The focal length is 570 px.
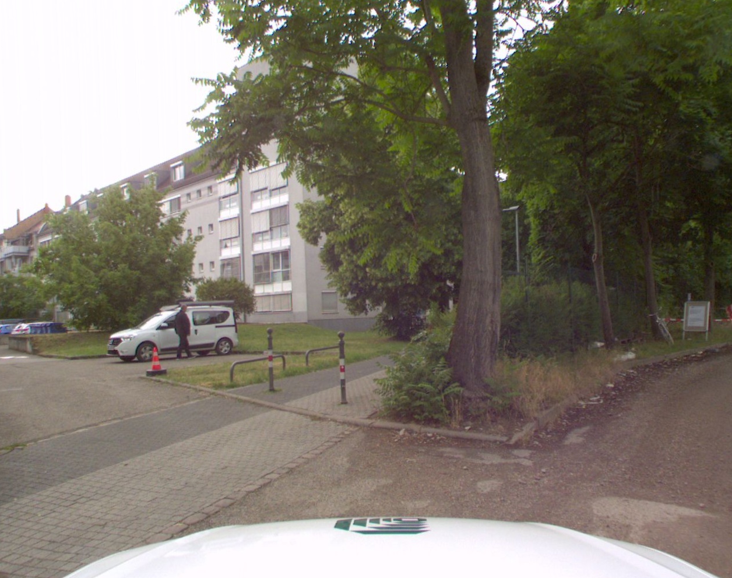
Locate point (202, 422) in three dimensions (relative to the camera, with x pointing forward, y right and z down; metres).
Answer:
(7.32, -2.12, 1.72)

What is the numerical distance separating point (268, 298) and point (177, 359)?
23350 millimetres

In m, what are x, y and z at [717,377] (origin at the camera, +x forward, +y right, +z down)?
(9.67, 6.09, 1.51)

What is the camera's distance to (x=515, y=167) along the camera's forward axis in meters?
8.57

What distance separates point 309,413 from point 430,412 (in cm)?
189

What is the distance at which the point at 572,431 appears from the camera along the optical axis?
6226 mm

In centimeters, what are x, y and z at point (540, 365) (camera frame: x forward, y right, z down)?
(779, 242, 104)

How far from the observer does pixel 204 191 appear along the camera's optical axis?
47.2 meters

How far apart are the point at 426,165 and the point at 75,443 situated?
563cm

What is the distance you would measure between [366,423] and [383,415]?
0.86ft

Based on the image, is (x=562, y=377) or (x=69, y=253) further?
(x=69, y=253)

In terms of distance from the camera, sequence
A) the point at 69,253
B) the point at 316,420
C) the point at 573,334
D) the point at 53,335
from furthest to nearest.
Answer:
1. the point at 69,253
2. the point at 53,335
3. the point at 573,334
4. the point at 316,420

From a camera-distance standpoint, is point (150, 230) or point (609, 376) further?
point (150, 230)

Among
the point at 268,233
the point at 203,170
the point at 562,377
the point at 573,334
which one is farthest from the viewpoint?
the point at 268,233

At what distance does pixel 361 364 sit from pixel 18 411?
7369 mm

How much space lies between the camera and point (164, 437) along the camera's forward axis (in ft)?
21.7

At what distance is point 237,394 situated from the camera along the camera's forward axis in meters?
9.52

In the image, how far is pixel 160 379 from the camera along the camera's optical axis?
11863 mm

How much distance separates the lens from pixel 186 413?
8.09 meters

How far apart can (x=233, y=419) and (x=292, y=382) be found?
316 cm

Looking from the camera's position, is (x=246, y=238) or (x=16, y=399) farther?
(x=246, y=238)

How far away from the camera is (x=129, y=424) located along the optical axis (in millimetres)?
7397

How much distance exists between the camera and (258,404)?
28.5 feet
